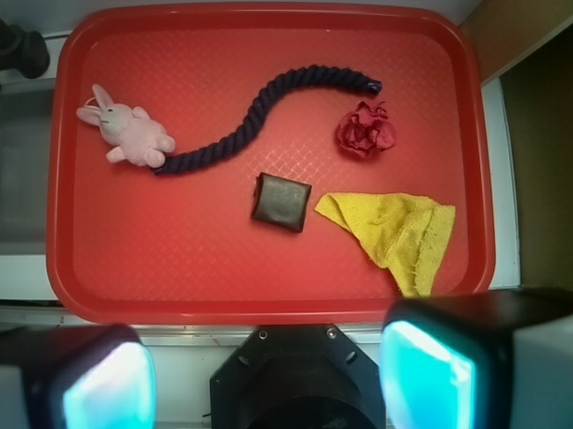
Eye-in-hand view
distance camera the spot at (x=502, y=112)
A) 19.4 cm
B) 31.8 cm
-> B
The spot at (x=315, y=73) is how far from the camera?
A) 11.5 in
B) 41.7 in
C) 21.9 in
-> A
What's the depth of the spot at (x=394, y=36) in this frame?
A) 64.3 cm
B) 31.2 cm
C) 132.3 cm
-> B
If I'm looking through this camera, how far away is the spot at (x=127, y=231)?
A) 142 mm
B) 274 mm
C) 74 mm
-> B
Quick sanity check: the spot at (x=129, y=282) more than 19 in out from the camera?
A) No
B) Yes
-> A
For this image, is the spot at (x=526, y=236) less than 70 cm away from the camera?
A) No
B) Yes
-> B
